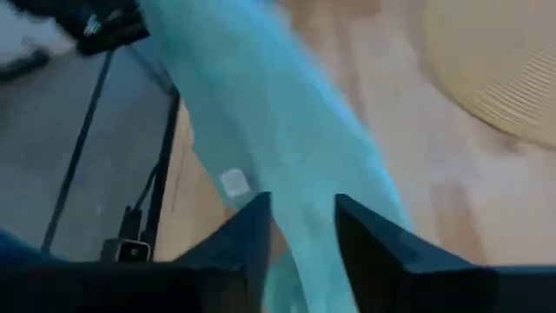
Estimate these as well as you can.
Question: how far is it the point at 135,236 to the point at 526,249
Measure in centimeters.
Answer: Around 37 cm, point to point.

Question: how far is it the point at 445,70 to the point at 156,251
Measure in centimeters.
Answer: Around 40 cm, point to point.

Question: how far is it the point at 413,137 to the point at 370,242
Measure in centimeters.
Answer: Around 26 cm, point to point.

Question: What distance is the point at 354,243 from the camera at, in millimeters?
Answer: Close to 84 mm.

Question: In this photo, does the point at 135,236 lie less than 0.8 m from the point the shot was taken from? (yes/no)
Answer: yes

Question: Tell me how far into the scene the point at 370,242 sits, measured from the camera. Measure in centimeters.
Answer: About 7 cm from the camera.

